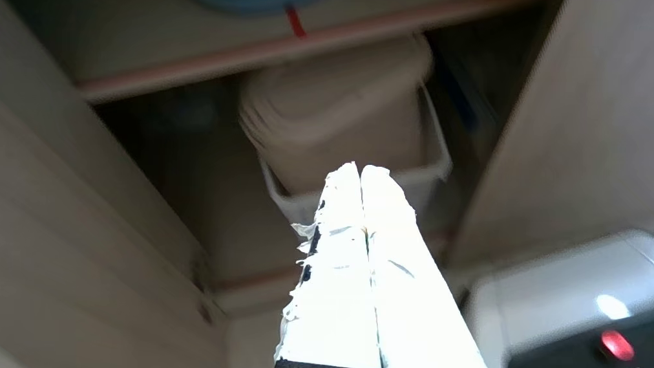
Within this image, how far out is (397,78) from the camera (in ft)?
1.65

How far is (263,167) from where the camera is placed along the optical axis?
0.59 m

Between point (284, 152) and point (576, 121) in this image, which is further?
point (284, 152)

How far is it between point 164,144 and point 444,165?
57.9 cm

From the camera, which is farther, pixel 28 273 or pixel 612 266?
pixel 612 266

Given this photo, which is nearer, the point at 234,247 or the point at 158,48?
the point at 158,48

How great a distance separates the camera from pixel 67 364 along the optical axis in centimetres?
27.8

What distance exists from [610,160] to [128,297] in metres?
0.59

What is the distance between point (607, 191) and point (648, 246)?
127 mm

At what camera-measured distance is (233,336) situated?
0.74m

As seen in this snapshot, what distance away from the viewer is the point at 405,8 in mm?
431

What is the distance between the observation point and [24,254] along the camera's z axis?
0.26 metres

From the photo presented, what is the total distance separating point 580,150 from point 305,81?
33.5 centimetres

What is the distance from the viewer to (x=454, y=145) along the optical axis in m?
0.69

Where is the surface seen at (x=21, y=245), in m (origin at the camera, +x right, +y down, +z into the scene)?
(-0.191, 0.038, 0.257)

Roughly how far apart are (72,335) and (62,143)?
149mm

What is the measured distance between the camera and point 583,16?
0.32m

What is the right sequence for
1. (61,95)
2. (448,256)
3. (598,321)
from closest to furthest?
(61,95)
(598,321)
(448,256)

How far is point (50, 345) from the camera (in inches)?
10.44

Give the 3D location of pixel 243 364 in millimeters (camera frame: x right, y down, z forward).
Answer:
(-146, 314, 713)

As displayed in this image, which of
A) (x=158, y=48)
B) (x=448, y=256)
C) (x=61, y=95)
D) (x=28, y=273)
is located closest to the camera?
(x=28, y=273)

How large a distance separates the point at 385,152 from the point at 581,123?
23.4cm

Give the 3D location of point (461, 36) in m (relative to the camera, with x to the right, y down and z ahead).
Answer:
(0.214, -0.234, 0.681)
